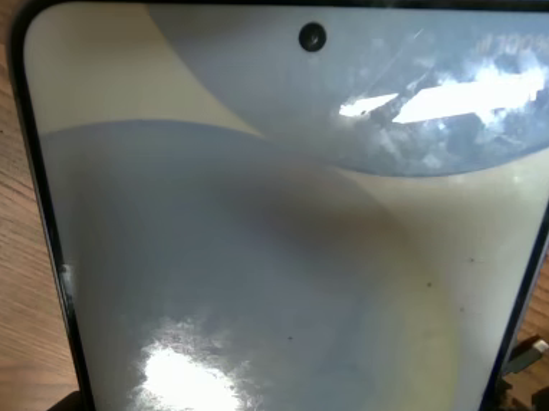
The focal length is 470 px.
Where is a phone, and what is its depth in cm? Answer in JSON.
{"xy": [303, 150], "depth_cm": 6.3}
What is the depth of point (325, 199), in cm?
6.7
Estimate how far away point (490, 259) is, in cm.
7.1
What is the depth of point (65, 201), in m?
0.068
